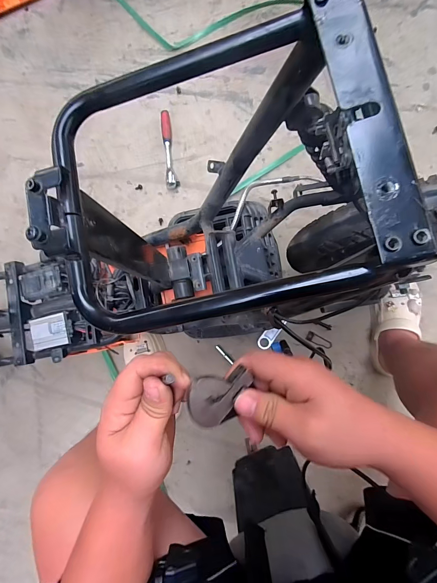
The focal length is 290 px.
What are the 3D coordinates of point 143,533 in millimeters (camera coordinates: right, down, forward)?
(-65, 210, 255)

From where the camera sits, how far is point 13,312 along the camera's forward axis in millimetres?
646

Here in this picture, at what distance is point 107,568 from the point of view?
0.240 m

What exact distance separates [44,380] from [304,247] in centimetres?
84.1

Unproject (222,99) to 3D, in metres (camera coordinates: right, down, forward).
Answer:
(0.013, -0.592, 0.906)

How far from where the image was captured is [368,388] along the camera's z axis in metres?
0.785

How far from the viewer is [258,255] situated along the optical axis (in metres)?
0.556

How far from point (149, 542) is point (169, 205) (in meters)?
0.810

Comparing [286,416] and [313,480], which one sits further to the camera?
[313,480]

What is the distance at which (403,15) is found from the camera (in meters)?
0.844

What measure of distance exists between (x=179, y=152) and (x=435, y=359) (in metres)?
0.846

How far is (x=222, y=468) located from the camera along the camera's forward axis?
80.3 centimetres

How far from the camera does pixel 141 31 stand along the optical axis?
967 millimetres

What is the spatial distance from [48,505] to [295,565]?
0.334 m

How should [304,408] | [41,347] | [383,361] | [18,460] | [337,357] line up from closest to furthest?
[304,408], [41,347], [383,361], [337,357], [18,460]

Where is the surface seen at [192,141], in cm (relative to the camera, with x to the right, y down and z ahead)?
(-8.2, -46.5, 91.5)

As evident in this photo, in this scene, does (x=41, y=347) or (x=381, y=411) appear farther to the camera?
(x=41, y=347)

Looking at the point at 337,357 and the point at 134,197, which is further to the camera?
the point at 134,197

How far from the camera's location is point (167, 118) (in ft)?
2.978

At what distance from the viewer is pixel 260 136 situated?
1.147ft

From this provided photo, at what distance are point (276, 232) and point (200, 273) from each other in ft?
1.325

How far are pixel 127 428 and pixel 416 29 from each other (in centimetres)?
123.7

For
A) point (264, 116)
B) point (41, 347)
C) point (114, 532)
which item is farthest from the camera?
point (41, 347)
